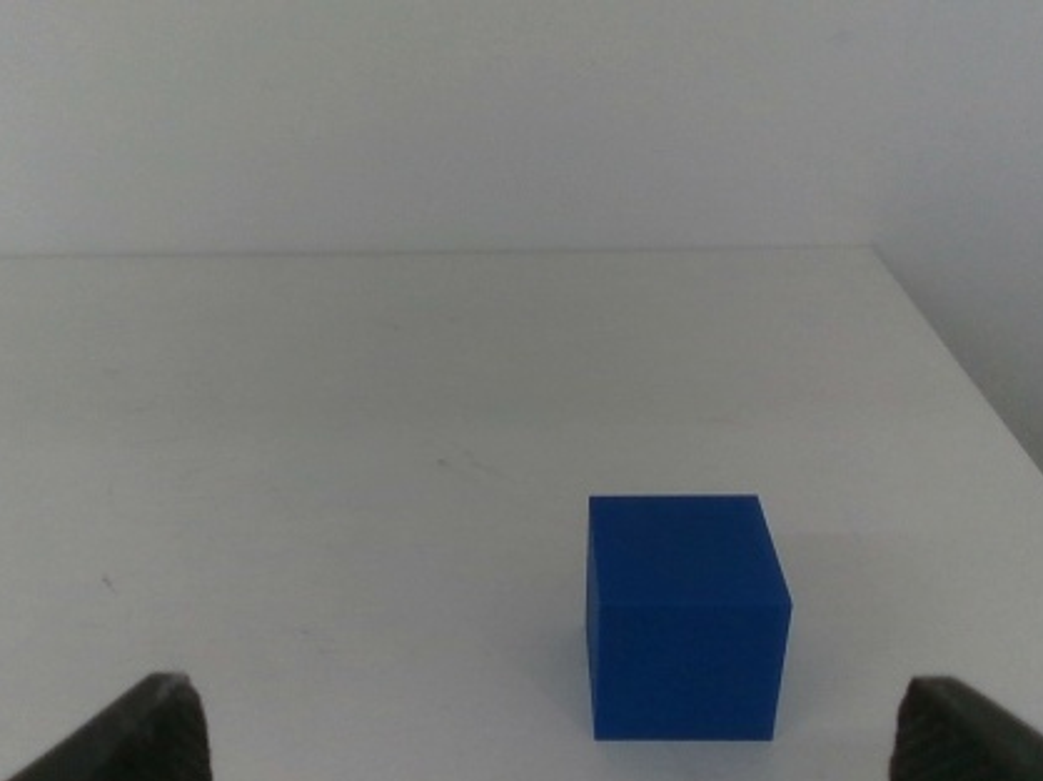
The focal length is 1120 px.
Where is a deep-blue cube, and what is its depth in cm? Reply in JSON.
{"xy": [689, 607], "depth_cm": 29.3}
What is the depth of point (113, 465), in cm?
45.3
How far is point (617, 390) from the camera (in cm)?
50.2
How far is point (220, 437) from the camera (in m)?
0.470
